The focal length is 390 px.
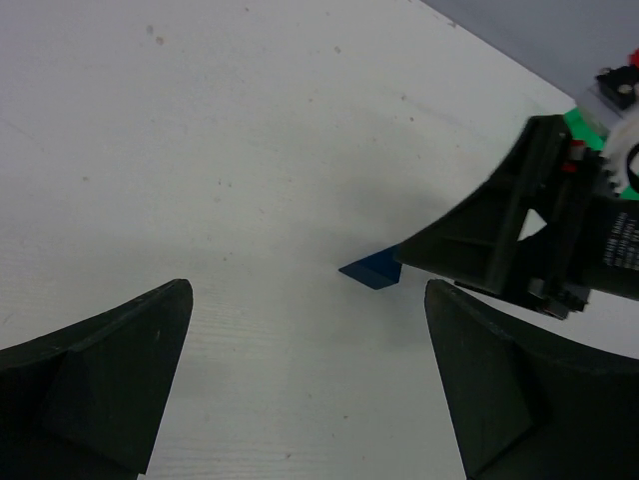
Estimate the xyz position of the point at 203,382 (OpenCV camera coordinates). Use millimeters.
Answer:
(-77, 88, 245)

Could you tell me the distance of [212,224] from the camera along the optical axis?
279mm

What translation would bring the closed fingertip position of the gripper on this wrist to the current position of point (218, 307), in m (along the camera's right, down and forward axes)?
(-0.065, 0.019, 0.115)

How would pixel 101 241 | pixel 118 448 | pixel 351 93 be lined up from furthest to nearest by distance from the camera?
pixel 351 93, pixel 101 241, pixel 118 448

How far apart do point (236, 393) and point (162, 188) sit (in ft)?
0.483

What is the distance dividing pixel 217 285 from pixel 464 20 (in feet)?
1.767

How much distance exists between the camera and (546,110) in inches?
24.03

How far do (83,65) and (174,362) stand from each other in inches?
9.53

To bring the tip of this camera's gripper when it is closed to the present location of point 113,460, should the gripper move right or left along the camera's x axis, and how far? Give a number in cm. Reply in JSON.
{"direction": "left", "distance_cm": 4.4}

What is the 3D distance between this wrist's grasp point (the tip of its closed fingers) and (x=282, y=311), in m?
0.142

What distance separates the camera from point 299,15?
0.391m

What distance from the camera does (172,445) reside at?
226 mm

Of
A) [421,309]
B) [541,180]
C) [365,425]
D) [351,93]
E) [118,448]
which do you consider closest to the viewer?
[118,448]

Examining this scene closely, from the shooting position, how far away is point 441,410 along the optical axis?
13.11 inches

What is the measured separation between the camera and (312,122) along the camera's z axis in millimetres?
356

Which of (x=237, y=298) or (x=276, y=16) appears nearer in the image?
(x=237, y=298)

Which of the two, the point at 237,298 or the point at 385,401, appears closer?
the point at 237,298

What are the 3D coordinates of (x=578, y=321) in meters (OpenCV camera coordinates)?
(0.316, 0.098, 0.482)

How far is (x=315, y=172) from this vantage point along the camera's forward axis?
340 mm

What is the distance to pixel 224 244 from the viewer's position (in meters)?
0.279

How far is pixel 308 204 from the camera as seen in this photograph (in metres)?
0.326

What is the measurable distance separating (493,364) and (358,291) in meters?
0.233

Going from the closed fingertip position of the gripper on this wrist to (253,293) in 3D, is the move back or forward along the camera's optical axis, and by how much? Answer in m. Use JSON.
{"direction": "forward", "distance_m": 0.131}

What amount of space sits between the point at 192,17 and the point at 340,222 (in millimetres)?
214

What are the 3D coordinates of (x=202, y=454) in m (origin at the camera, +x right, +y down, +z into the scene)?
(-0.074, 0.127, 0.232)

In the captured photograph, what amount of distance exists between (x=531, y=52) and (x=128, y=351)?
0.718m

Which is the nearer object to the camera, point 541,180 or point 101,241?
point 541,180
